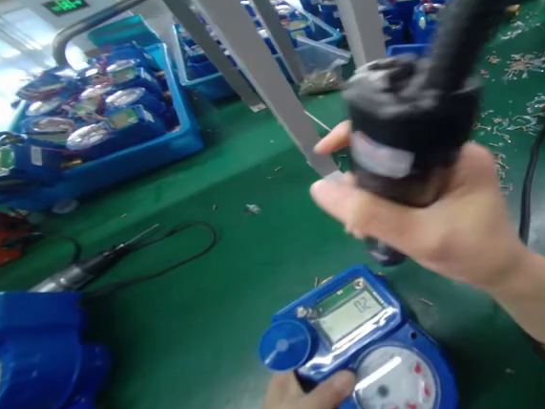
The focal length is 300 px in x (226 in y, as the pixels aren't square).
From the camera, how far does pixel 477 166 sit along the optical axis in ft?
0.357

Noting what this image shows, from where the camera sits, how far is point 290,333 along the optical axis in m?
0.246

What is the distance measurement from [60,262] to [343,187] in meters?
0.559

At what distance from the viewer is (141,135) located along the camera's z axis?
566mm

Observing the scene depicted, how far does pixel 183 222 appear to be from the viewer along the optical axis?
1.804 feet

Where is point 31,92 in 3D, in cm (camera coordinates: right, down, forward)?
(-47.1, -31.2, 73.6)

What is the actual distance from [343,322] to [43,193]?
1.893 ft

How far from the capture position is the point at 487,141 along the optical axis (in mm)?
377

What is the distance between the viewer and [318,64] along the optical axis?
0.585 meters

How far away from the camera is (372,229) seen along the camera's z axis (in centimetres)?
10.9

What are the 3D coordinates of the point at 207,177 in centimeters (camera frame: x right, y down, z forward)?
(-11.1, -6.7, 59.5)

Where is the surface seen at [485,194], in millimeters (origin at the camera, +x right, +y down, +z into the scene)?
(89, -4, 110)

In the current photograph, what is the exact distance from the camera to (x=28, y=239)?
62.7cm

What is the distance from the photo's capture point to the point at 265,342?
9.84 inches
